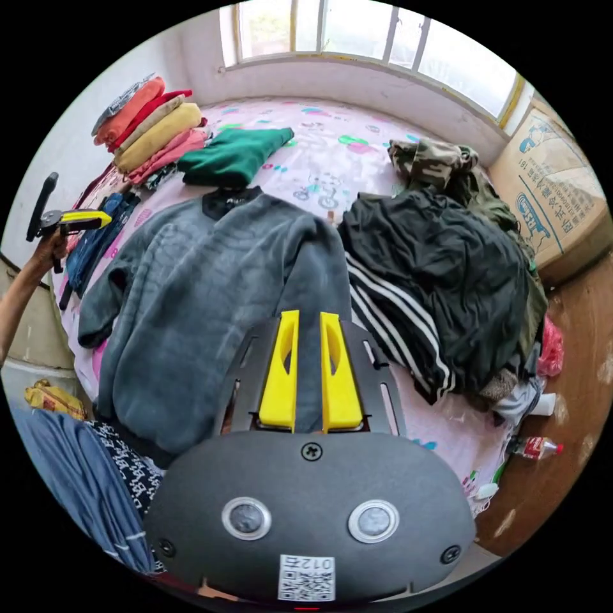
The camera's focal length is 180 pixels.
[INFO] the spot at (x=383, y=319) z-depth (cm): 35
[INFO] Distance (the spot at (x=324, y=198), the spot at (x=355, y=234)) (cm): 17
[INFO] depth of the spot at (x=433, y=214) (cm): 37
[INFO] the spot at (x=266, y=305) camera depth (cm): 35
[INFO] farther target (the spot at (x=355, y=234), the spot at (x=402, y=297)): spot at (x=355, y=234)
